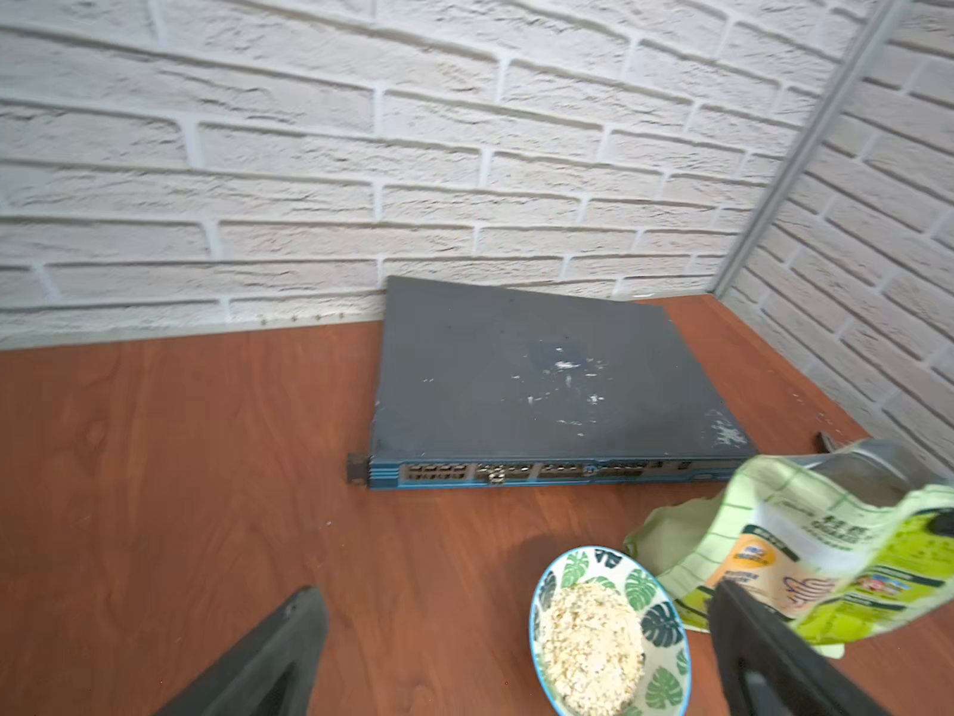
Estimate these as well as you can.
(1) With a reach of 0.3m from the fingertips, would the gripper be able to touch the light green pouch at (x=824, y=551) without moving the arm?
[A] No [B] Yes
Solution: [B] Yes
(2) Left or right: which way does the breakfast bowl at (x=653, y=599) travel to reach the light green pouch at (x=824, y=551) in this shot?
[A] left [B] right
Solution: [B] right
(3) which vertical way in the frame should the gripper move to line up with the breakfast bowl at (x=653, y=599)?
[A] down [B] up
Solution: [A] down
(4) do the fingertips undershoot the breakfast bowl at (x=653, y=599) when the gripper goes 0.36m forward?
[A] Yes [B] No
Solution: [B] No
